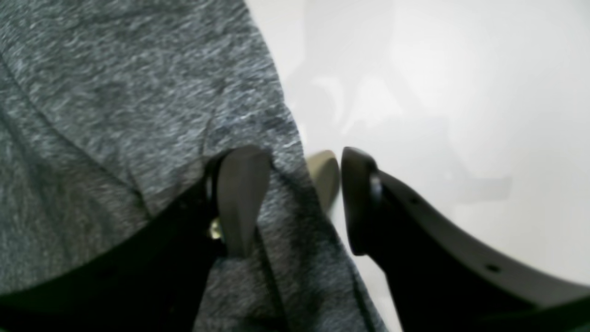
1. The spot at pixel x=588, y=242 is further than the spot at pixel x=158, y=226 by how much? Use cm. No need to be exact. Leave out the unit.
5
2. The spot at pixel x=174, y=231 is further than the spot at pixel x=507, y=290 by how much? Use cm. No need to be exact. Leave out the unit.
2
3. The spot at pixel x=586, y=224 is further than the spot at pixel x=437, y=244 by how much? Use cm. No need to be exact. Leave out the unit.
6
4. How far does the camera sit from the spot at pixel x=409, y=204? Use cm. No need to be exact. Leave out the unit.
7
